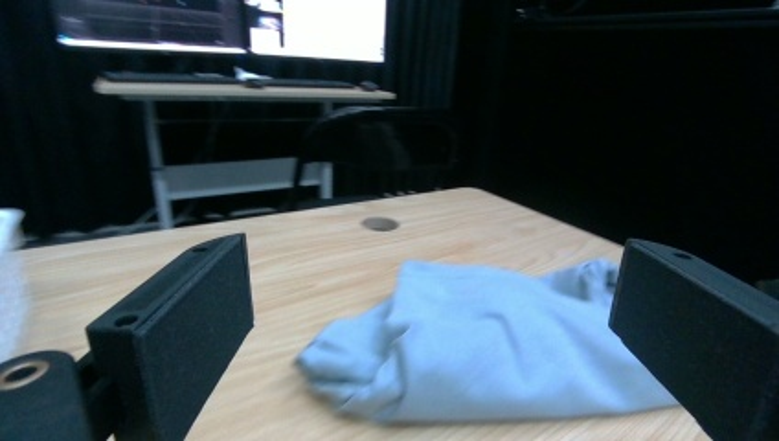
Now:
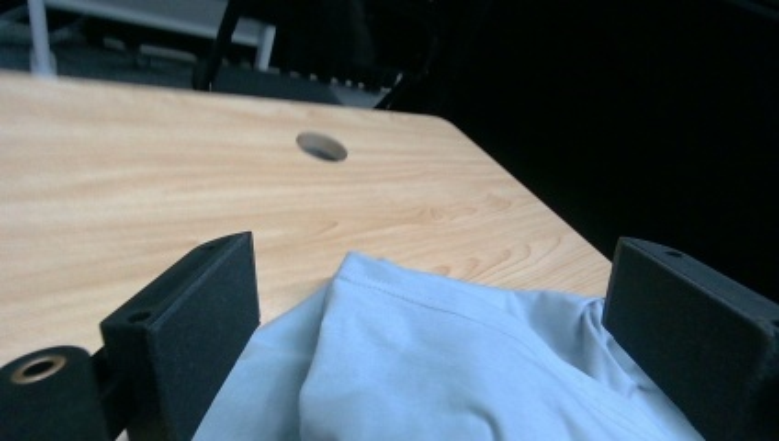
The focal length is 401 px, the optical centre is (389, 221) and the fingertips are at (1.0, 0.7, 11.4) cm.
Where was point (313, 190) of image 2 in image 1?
[379, 248]
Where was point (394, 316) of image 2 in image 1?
[437, 288]
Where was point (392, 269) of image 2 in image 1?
[437, 265]
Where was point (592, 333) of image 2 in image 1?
[588, 282]
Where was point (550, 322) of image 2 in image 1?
[561, 284]
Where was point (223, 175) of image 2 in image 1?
[319, 250]
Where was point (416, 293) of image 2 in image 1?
[454, 274]
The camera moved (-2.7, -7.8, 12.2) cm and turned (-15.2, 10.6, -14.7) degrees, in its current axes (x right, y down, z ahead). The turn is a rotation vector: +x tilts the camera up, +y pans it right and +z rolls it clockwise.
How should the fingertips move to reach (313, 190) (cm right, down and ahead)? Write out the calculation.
Match in image 1: (379, 248)
Lens distortion: small
Without the rotation = (379, 248) rotated by (15.2, -10.6, 14.7) degrees = (310, 127)
Parallax in y = 127 − 190 = -63 px
Pixels from centre = 127 − 221 = -94 px
Depth = (focal length × move down − pixels from centre × move ahead) ÷ parallax = (401 × (-7.8) − (-94) × 12.2) ÷ (-63) = (-3127.8 − (-1146.8)) ÷ (-63) = -1981 ÷ (-63) = 31.4 cm
Right of the camera = (x − centre x) × depth ÷ focal length = (313 − 389) × 31.4 ÷ 401 = -6.0 cm
Down from the camera = (y − centre y) × depth ÷ focal length = (190 − 221) × 31.4 ÷ 401 = -2.4 cm
From the fingertips = (right, down, depth) − fingertips = (-6.0, -2.4, 31.4) − (1.0, 0.7, 11.4) = (-7.0, -3.1, 20.0) cm
Between the fingers? no
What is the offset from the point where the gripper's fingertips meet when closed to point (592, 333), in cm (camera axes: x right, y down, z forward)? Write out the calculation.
Match in image 1: (588, 282)
Lens distortion: small
Without the rotation = (588, 282) rotated by (15.2, -10.6, 14.7) degrees = (493, 211)
Parallax in y = 211 − 333 = -122 px
Pixels from centre = 211 − 221 = -10 px
Depth = (focal length × move down − pixels from centre × move ahead) ÷ parallax = (401 × (-7.8) − (-10) × 12.2) ÷ (-122) = (-3127.8 − (-122)) ÷ (-122) = -3005.8 ÷ (-122) = 24.6 cm
Right of the camera = (x − centre x) × depth ÷ focal length = (592 − 389) × 24.6 ÷ 401 = 12.5 cm
Down from the camera = (y − centre y) × depth ÷ focal length = (333 − 221) × 24.6 ÷ 401 = 6.9 cm
From the fingertips = (right, down, depth) − fingertips = (12.5, 6.9, 24.6) − (1.0, 0.7, 11.4) = (11.5, 6.2, 13.2) cm
Between the fingers? no
